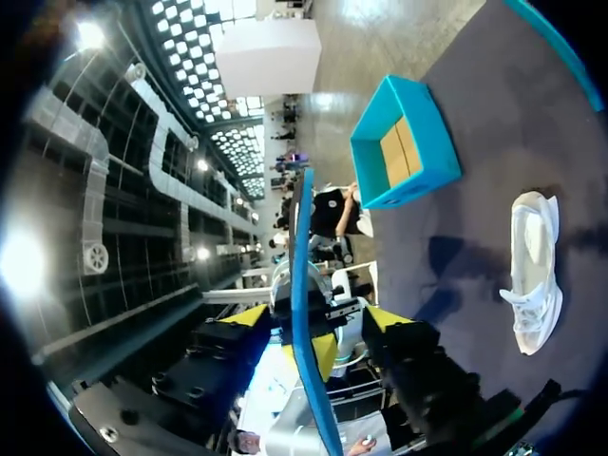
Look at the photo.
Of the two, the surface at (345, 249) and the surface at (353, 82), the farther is the surface at (345, 249).
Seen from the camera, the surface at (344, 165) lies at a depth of 3.58 metres.
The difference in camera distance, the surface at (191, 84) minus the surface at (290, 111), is -2.60 metres.
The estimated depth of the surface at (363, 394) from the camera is 2.10 metres.
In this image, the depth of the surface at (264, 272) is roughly 7.43 metres.
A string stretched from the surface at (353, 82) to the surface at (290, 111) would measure 5.03 metres.
